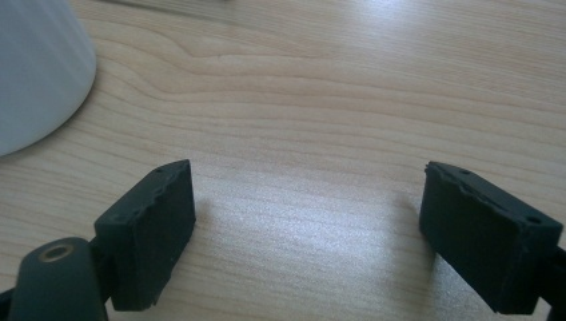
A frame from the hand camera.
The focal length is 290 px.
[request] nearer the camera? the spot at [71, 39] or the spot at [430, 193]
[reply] the spot at [430, 193]
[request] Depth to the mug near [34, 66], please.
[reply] 99 millimetres
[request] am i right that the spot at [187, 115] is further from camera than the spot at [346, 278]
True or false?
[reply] true
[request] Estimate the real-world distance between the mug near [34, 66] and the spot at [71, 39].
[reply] 21 millimetres
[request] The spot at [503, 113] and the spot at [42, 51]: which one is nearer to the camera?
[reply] the spot at [42, 51]
